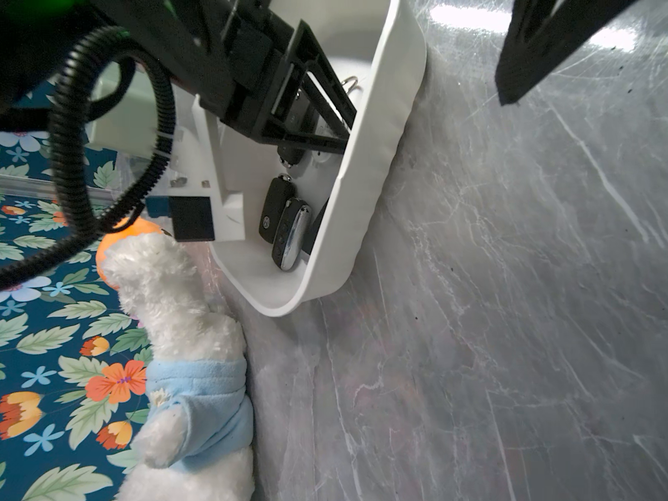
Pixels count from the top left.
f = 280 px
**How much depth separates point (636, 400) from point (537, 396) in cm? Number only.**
2.8

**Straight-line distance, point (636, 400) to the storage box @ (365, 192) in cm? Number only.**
18.4

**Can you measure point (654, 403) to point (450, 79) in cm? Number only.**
20.7

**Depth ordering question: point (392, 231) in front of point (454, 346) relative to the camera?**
nope

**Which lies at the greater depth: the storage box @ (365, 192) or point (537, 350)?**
storage box @ (365, 192)

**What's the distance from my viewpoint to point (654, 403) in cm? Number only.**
12.2

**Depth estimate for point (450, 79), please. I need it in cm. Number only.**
19.0

